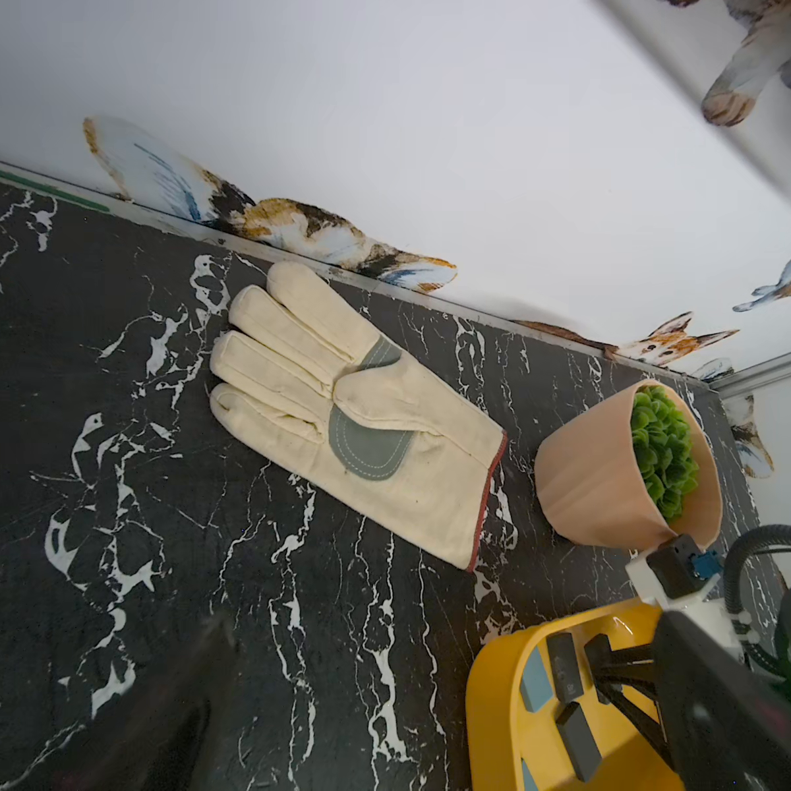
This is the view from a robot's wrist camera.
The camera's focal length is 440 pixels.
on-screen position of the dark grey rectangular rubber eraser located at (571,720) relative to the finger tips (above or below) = Below.
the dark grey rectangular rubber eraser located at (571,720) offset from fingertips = 0.098 m right / 0.296 m down / 0.141 m forward.
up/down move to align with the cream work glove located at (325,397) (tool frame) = 0.065 m down.
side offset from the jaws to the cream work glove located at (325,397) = 0.091 m left.
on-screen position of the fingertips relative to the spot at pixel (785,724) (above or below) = Above.
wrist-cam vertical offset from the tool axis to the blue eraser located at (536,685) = 0.265 m down.
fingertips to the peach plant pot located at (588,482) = 0.301 m.
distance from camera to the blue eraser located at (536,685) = 0.348 m.
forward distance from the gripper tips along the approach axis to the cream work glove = 0.224 m.
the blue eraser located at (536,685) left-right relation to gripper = Right.
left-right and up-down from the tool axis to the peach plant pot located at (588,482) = 0.117 m right / 0.147 m down.
